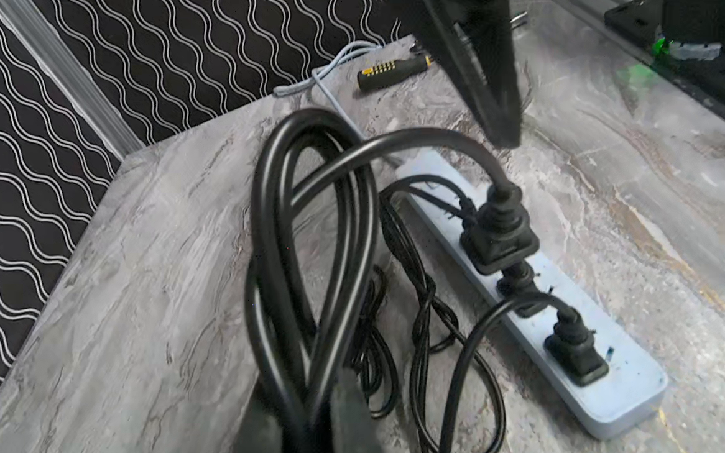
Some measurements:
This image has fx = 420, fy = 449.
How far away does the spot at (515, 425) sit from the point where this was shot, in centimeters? 27.0 cm
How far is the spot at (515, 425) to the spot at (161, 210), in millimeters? 466 mm
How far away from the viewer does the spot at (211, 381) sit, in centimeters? 35.0 cm
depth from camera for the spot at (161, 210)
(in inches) 21.3 in
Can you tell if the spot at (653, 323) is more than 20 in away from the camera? no
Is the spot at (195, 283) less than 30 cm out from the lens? no
